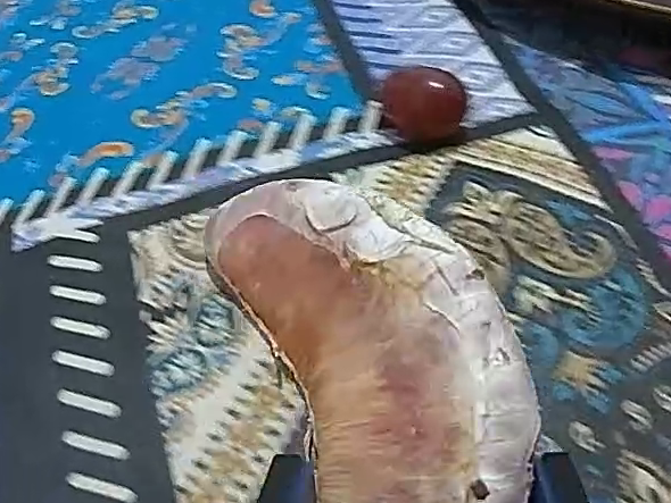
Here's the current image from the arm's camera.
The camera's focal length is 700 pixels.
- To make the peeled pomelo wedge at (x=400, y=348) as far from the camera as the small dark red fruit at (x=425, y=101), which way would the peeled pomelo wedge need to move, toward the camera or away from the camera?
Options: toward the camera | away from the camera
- away from the camera
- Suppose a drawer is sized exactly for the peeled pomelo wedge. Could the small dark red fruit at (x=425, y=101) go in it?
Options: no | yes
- yes
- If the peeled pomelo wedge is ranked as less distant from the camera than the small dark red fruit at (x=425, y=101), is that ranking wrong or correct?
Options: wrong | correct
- correct
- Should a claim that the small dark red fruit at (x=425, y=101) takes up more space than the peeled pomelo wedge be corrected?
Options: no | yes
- yes
